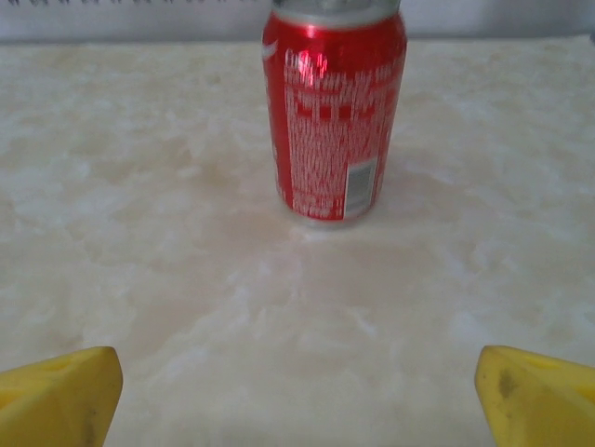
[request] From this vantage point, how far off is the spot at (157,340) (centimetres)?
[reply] It's roughly 18.0 centimetres from the lens.
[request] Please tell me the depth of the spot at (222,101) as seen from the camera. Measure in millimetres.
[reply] It's about 324 millimetres away.
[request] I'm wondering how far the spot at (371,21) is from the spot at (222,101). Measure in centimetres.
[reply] The distance is about 21.1 centimetres.
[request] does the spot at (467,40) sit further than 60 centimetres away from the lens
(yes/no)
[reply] no
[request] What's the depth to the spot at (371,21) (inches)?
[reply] The spot at (371,21) sits about 5.4 inches away.
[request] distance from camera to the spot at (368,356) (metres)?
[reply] 0.171 metres from the camera.
